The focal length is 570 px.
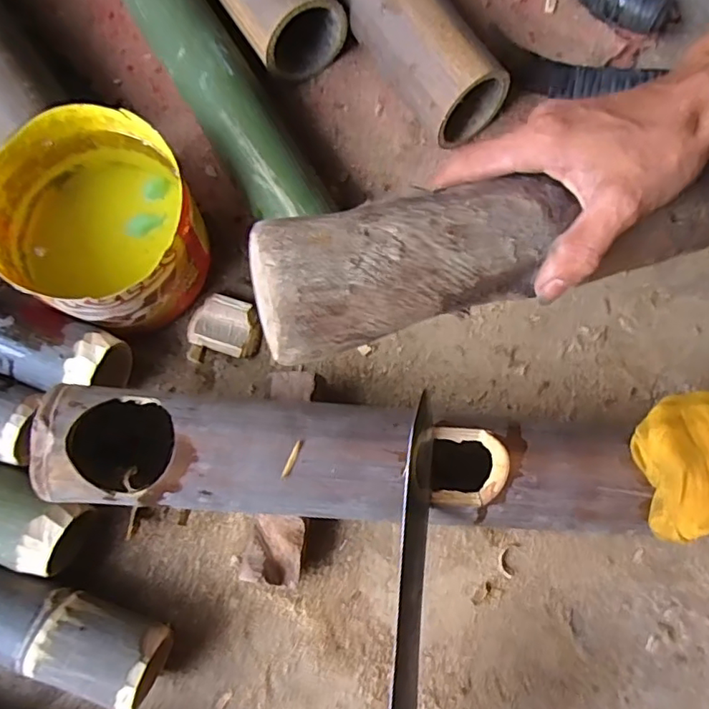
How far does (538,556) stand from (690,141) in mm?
326

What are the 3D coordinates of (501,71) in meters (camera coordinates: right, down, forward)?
(0.119, -0.228, 0.473)

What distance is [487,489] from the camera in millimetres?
380

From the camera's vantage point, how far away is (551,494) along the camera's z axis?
1.237 ft

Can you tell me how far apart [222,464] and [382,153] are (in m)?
0.320

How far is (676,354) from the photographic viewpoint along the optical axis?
0.495m

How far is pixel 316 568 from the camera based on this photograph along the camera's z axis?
45.1cm

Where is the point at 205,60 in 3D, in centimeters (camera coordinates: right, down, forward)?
(-12.1, -23.9, 48.6)

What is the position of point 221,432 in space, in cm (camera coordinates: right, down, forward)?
(-8.5, 5.1, 36.9)

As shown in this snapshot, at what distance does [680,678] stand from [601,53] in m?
0.549

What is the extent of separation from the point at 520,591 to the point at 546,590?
2.1 cm

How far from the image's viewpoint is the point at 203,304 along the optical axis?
0.499 m

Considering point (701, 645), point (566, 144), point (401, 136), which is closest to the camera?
point (566, 144)

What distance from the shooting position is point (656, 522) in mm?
373

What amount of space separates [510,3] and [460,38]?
14.7 cm

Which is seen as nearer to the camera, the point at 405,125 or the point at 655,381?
the point at 655,381

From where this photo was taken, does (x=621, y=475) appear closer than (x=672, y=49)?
Yes

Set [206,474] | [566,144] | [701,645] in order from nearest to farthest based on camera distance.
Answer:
[566,144] < [206,474] < [701,645]

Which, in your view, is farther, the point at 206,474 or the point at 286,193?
the point at 286,193

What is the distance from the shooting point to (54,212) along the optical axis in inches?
19.24

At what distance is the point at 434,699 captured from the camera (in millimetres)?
426

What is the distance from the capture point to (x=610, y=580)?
44.8 cm

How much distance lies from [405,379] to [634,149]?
0.264 m
